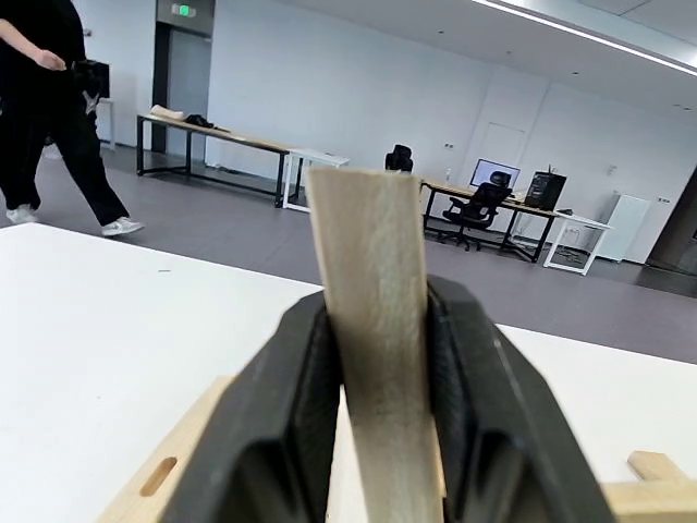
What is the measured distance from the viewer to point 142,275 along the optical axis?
1.522 feet

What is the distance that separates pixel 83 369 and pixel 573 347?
657 mm

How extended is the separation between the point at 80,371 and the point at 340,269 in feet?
1.168

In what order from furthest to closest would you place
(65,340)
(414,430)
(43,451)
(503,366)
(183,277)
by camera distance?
(183,277) → (65,340) → (43,451) → (414,430) → (503,366)

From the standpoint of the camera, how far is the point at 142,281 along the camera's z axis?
0.450 m

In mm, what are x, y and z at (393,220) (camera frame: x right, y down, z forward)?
(6, -12, 69)

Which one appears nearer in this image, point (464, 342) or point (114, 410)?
point (464, 342)

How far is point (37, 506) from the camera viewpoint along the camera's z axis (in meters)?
0.202

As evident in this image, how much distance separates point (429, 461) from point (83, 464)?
276 millimetres

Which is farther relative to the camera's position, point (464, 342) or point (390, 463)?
point (390, 463)

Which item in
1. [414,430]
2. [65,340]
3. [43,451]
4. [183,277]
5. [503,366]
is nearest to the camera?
[503,366]

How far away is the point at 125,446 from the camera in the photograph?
9.93 inches

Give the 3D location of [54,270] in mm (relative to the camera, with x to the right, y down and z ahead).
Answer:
(-402, -9, 425)

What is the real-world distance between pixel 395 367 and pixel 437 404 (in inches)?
0.48

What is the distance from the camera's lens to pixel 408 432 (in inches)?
3.24

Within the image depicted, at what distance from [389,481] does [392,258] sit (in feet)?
0.201

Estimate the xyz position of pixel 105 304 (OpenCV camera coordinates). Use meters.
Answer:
(-0.310, 0.032, 0.392)

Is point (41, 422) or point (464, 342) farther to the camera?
point (41, 422)

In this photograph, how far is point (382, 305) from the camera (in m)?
0.073

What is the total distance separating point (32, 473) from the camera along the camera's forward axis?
0.218m

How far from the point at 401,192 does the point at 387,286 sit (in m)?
0.020

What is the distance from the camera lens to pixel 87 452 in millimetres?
241

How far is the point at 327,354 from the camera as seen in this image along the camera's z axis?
2.90 inches
